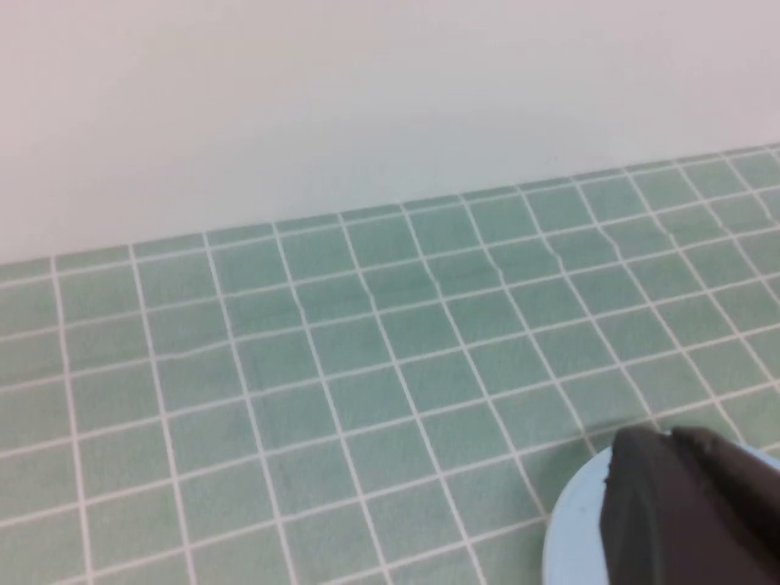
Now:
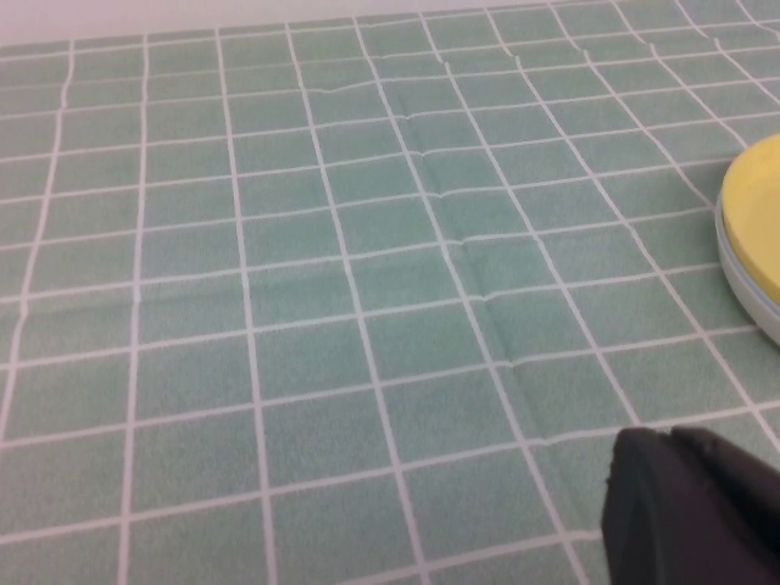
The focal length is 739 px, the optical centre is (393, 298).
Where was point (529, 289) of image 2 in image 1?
out of view
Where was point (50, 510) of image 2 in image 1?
out of view
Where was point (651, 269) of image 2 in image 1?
out of view
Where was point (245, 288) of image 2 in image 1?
out of view
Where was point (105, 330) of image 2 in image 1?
out of view
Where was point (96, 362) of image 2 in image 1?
out of view
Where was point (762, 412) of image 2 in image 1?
out of view
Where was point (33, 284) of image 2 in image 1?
out of view
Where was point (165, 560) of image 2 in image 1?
out of view
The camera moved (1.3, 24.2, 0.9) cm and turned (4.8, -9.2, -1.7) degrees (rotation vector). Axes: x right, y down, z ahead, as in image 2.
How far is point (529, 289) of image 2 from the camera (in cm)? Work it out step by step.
In image 1: out of view, so can't triangulate
Estimated depth ≈ 35.6 cm
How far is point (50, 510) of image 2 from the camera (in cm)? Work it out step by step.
In image 1: out of view, so can't triangulate
Estimated depth ≈ 27.6 cm
